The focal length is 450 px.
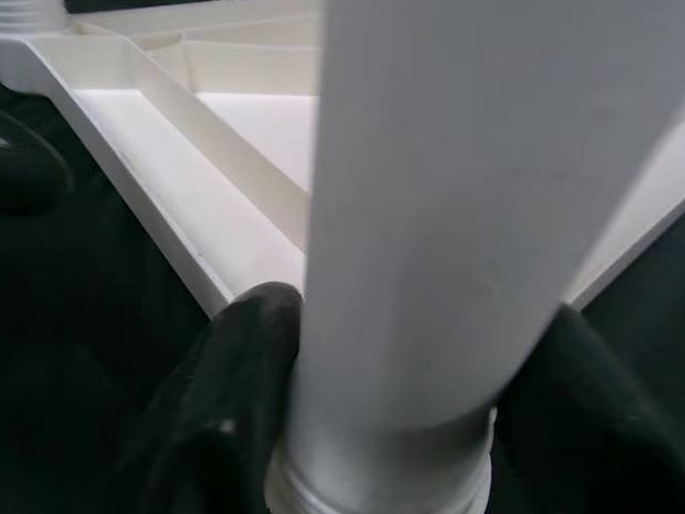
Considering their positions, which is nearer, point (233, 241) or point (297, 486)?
point (297, 486)

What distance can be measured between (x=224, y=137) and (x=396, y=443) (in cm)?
17.7

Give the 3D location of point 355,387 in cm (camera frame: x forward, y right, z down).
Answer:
(6.1, 0.2, 1.8)

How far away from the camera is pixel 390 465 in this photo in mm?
67

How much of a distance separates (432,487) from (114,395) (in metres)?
0.093

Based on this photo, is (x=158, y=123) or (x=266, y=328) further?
(x=158, y=123)

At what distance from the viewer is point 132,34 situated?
0.896ft

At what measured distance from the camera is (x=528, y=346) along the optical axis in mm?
62

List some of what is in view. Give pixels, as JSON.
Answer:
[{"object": "leg", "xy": [454, 190]}]

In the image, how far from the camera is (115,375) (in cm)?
12.7

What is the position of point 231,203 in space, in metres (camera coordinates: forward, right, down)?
(0.197, -0.049, -0.024)

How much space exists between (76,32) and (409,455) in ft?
1.026

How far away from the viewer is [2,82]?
25.8cm

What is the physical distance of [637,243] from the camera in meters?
0.185

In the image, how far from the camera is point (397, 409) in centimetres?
6.1

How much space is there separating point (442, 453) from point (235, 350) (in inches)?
1.38

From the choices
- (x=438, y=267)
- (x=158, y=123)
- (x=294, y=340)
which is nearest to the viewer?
(x=438, y=267)

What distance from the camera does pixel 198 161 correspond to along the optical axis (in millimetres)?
217
